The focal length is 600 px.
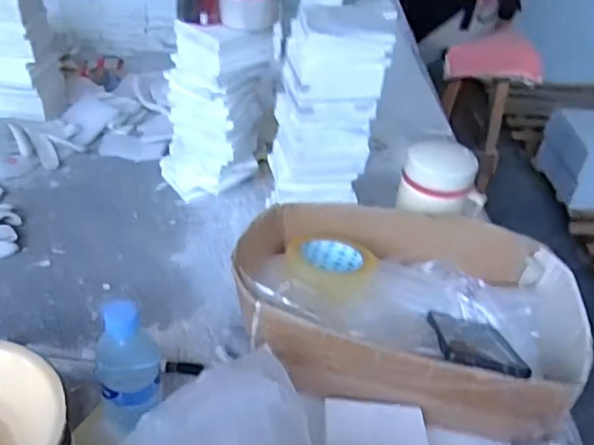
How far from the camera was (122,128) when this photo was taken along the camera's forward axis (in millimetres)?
1076

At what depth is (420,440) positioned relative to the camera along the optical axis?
605mm

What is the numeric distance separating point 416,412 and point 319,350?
0.379 ft

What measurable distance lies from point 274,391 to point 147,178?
53.1 cm

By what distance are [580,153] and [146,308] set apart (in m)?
1.78

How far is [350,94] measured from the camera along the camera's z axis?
743 millimetres

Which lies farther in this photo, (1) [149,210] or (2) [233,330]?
(1) [149,210]

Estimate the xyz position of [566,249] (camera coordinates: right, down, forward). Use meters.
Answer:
(0.921, 0.094, 2.193)

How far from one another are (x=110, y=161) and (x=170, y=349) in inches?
16.72

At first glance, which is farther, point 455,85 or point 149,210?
point 455,85

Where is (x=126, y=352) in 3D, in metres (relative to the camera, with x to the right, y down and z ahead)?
(-0.161, 0.123, 0.556)

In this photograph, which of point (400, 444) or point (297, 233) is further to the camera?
point (297, 233)

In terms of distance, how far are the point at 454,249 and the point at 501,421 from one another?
0.22 meters

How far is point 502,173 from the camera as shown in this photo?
7.977 feet

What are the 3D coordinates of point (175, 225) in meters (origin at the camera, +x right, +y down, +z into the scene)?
(-0.180, 0.004, 0.886)

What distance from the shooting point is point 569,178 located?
2161mm

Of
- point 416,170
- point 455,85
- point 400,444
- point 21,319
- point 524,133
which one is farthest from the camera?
point 524,133

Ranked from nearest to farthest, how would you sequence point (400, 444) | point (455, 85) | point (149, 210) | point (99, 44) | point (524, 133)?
point (400, 444)
point (149, 210)
point (99, 44)
point (455, 85)
point (524, 133)

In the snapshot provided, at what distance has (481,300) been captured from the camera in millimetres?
758

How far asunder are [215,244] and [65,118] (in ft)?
1.34

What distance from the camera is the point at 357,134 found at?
0.77 meters

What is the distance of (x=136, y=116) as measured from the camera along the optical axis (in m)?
1.09

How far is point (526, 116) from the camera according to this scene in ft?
8.41
